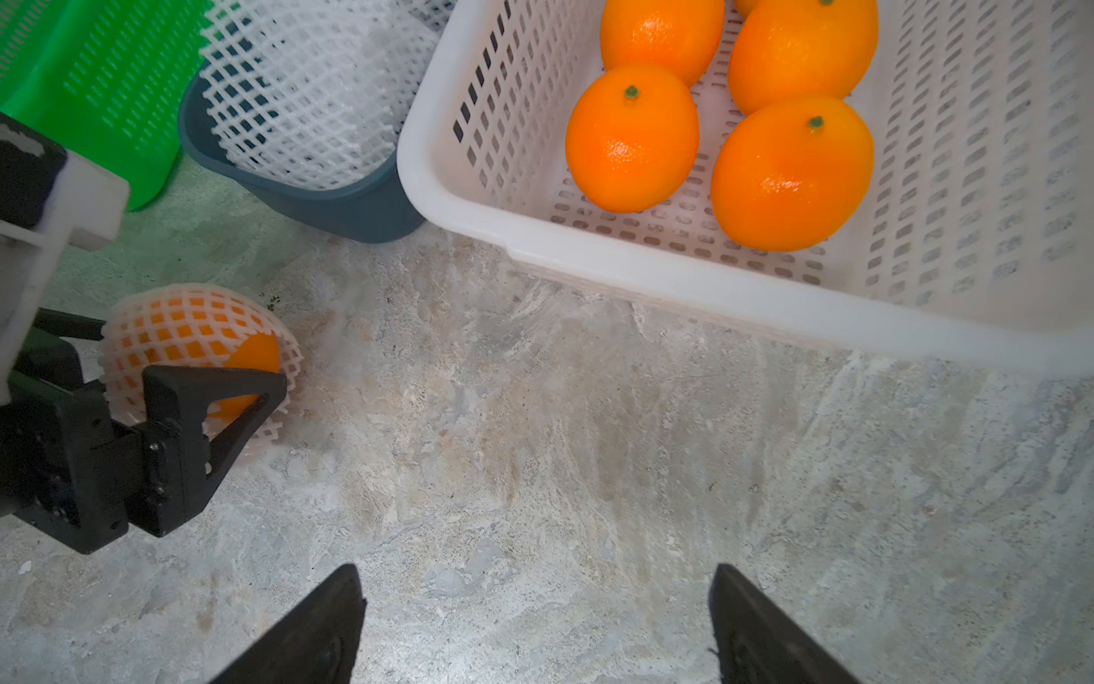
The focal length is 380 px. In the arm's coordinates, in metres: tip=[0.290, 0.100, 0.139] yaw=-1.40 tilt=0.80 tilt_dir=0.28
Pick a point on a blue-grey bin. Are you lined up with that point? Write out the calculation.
Blue-grey bin: at (366, 212)
Going straight down, the gripper lands at: (558, 537)
Offset right in the image ≈ -0.111 m
Offset up in the image ≈ 0.173 m
Image right, in the arm's axes = (cos(yaw), sin(yaw)) = (cos(-1.40), sin(-1.40)) = (0.170, -0.985)
Image up, in the arm's axes = (-sin(yaw), cos(yaw)) = (0.985, 0.170)
Move = offset right × image right + offset up × image up = -0.111 × (0.170, -0.985) + 0.173 × (0.985, 0.170) = (0.152, 0.139) m
Target = tip + move = (0.290, 0.100) + (0.152, 0.139) = (0.442, 0.239) m
Length of the move = √(0.152² + 0.139²) = 0.206 m
Lined up (within 0.02 m)? 0.206 ≥ 0.02, so no
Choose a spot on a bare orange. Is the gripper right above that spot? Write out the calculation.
Bare orange: at (795, 160)
Going straight down, the gripper lands at: (558, 537)
Offset right in the image ≈ 0.126 m
Offset up in the image ≈ 0.169 m
Image right, in the arm's axes = (cos(yaw), sin(yaw)) = (cos(-1.40), sin(-1.40)) = (0.170, -0.985)
Image up, in the arm's axes = (-sin(yaw), cos(yaw)) = (0.985, 0.170)
Move = offset right × image right + offset up × image up = 0.126 × (0.170, -0.985) + 0.169 × (0.985, 0.170) = (0.188, -0.095) m
Target = tip + move = (0.290, 0.100) + (0.188, -0.095) = (0.478, 0.005) m
Length of the move = √(0.188² + (-0.095)²) = 0.211 m
Lined up (within 0.02 m)? 0.211 ≥ 0.02, so no
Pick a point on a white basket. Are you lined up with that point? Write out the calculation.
White basket: at (955, 272)
Going straight down, the gripper lands at: (558, 537)
Offset right in the image ≈ 0.182 m
Offset up in the image ≈ 0.110 m
Image right, in the arm's axes = (cos(yaw), sin(yaw)) = (cos(-1.40), sin(-1.40)) = (0.170, -0.985)
Image up, in the arm's axes = (-sin(yaw), cos(yaw)) = (0.985, 0.170)
Move = offset right × image right + offset up × image up = 0.182 × (0.170, -0.985) + 0.110 × (0.985, 0.170) = (0.139, -0.161) m
Target = tip + move = (0.290, 0.100) + (0.139, -0.161) = (0.429, -0.061) m
Length of the move = √(0.139² + (-0.161)²) = 0.213 m
Lined up (within 0.02 m)? 0.213 ≥ 0.02, so no
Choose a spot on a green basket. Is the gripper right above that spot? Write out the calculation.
Green basket: at (100, 62)
Going straight down, the gripper lands at: (558, 537)
Offset right in the image ≈ -0.295 m
Offset up in the image ≈ 0.276 m
Image right, in the arm's axes = (cos(yaw), sin(yaw)) = (cos(-1.40), sin(-1.40)) = (0.170, -0.985)
Image up, in the arm's axes = (-sin(yaw), cos(yaw)) = (0.985, 0.170)
Move = offset right × image right + offset up × image up = -0.295 × (0.170, -0.985) + 0.276 × (0.985, 0.170) = (0.222, 0.337) m
Target = tip + move = (0.290, 0.100) + (0.222, 0.337) = (0.512, 0.437) m
Length of the move = √(0.222² + 0.337²) = 0.404 m
Lined up (within 0.02 m)? 0.404 ≥ 0.02, so no
